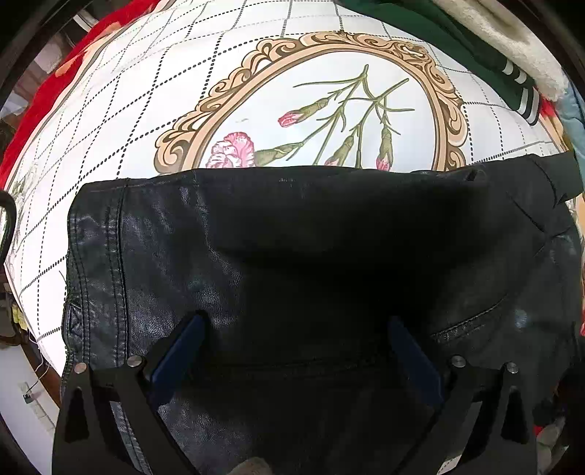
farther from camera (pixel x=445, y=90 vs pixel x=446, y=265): pixel x=445, y=90
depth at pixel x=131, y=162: 12.7 centimeters
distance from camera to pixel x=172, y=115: 13.2 centimeters
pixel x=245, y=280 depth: 12.7 centimeters
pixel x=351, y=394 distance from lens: 11.7 centimeters
